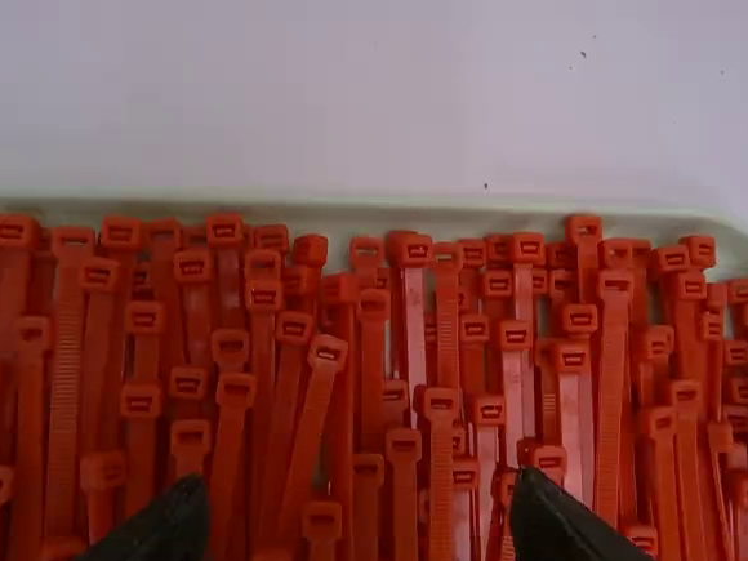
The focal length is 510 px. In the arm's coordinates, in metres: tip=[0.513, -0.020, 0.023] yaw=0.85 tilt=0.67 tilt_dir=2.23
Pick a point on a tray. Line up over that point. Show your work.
Tray: at (323, 210)
Going straight down, the gripper lands at: (342, 477)
Error right in the image ≈ -0.005 m
Error up in the image ≈ 0.071 m
Image right, in the arm's axes = (cos(yaw), sin(yaw)) = (cos(0.85), sin(0.85)) = (0.660, 0.751)
Image up, in the arm's axes = (-sin(yaw), cos(yaw)) = (-0.751, 0.660)
Move = error right × image right + error up × image up = -0.005 × (0.660, 0.751) + 0.071 × (-0.751, 0.660) = (-0.057, 0.043) m
Target = tip + move = (0.513, -0.020) + (-0.057, 0.043) = (0.456, 0.023) m
Distance to move = √((-0.057)² + 0.043²) = 0.071 m
Already lined up (within 0.02 m)? 0.071 ≥ 0.02, so no
